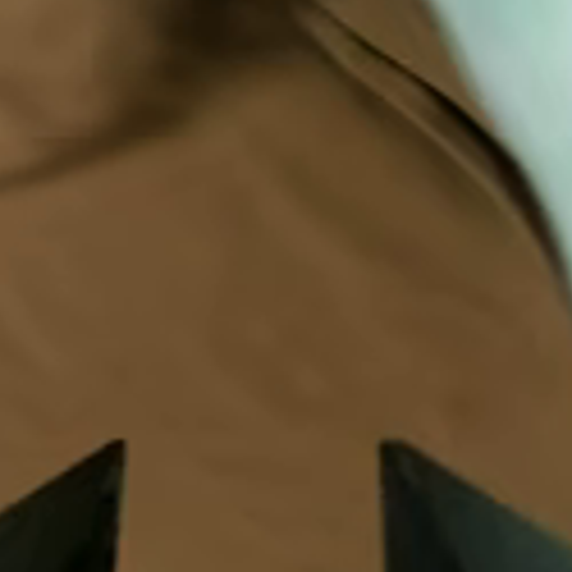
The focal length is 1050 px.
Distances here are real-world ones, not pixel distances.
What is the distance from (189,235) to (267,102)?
5.3 centimetres

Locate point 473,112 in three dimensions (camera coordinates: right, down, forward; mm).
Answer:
(55, -51, 311)

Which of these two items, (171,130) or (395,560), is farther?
(171,130)

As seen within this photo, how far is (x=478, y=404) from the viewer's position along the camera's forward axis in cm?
32.9

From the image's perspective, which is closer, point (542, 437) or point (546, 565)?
point (546, 565)

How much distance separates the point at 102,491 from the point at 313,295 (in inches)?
7.01

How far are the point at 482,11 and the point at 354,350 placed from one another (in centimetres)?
11.2

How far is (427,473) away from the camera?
179mm

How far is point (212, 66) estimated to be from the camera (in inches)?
13.29

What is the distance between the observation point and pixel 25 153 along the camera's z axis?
0.375 meters

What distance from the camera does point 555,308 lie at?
31.6 centimetres

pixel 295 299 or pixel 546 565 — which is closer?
pixel 546 565

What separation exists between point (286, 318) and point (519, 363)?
76mm

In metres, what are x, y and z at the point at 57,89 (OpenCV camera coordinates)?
(-0.079, -0.068, 0.357)

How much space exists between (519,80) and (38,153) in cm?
16.9

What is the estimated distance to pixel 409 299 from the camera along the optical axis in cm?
33.1

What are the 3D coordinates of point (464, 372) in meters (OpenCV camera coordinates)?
(0.055, 0.027, 0.329)

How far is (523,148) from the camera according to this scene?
32.0cm

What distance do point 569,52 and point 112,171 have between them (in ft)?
0.515

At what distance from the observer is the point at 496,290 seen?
0.322m

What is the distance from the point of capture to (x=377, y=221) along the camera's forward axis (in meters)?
0.331
